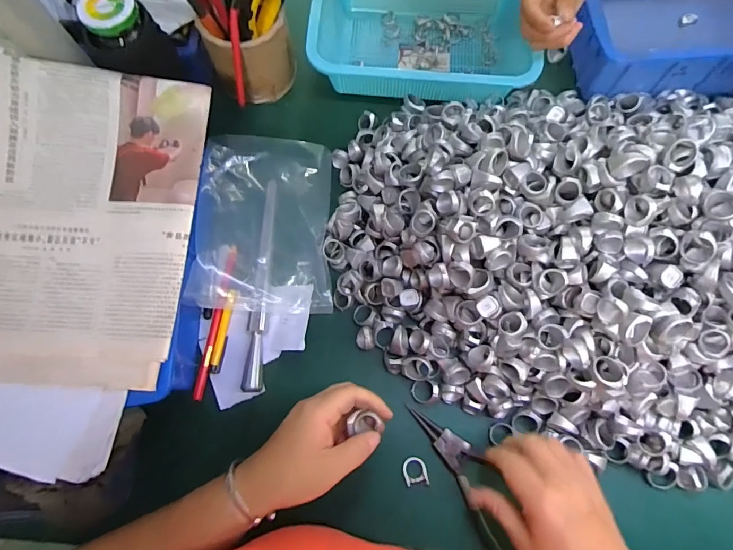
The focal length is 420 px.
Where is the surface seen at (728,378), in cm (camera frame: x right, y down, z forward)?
(32.7, 9.4, 37.7)

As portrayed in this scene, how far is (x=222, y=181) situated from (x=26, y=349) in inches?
9.20

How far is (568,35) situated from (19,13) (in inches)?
19.35

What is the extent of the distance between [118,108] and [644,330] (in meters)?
0.514

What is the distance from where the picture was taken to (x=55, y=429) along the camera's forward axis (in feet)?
1.134

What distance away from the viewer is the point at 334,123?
1.827 feet

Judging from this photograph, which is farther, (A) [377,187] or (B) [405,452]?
(A) [377,187]

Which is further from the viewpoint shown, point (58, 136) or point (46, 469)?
point (58, 136)

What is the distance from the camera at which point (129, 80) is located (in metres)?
0.388

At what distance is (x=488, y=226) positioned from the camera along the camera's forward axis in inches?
15.66

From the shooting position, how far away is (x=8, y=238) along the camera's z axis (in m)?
0.377

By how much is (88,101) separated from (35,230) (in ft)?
0.416

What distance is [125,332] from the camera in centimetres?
36.3

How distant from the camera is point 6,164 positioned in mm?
380

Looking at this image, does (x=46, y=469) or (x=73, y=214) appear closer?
(x=46, y=469)

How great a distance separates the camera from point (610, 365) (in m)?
0.377

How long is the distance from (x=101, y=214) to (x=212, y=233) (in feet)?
0.345

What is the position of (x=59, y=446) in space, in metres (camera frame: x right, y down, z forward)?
(-0.246, 0.137, 0.340)

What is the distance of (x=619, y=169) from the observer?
374 mm

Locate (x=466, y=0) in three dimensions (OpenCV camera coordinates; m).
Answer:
(0.133, -0.363, 0.549)

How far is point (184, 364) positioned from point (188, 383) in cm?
2.0
